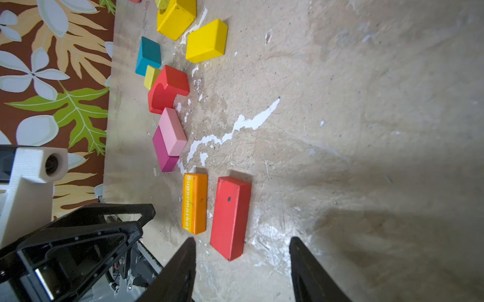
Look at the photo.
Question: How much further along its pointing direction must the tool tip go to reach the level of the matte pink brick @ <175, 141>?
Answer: Approximately 13.5 cm.

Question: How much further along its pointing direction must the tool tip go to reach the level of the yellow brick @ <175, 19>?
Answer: Approximately 21.0 cm.

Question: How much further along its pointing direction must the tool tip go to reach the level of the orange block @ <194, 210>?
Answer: Approximately 7.1 cm.

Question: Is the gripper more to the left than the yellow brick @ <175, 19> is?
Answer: No.

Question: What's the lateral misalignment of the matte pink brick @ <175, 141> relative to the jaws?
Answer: My estimate is 8.0 cm to the left.

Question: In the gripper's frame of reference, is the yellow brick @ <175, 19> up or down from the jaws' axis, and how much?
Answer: It's 13.1 cm up in the gripper's frame.

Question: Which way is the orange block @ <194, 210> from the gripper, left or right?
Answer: Left!

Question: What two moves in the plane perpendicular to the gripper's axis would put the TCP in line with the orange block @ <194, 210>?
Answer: It's 4.8 cm to the left and 4.4 cm down in the gripper's frame.

